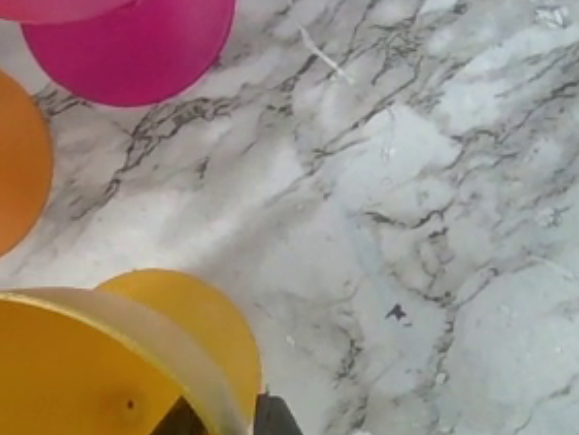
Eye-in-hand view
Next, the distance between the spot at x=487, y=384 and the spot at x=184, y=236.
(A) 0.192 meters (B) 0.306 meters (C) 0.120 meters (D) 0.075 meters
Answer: C
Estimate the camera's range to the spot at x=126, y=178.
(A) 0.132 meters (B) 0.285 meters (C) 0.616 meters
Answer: B
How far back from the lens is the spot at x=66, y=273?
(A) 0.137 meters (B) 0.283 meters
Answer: B
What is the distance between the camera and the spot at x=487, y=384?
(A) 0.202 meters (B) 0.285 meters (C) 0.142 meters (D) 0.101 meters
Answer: B
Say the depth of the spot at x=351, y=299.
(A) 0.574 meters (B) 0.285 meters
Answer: B
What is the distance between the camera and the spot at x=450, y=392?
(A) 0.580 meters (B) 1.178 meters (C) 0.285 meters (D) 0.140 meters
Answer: C
